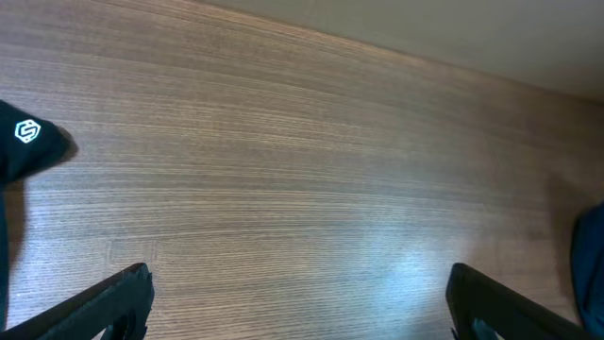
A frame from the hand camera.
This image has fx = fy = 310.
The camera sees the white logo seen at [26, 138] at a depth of 25.0 centimeters.
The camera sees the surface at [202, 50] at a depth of 35.6 centimeters.
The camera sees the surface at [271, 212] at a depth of 33.0 centimeters.
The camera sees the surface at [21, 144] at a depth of 24.9 centimeters.
